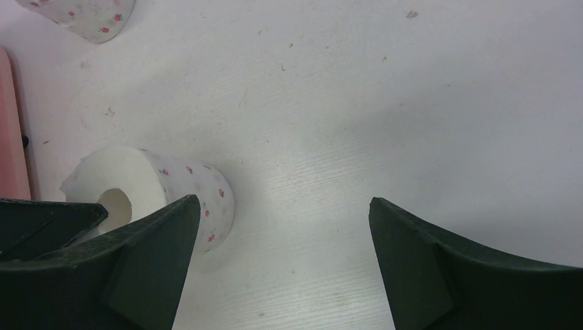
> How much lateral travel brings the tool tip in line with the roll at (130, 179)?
5.0 inches to the left.
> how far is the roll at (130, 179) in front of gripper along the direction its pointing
About 2.6 inches.
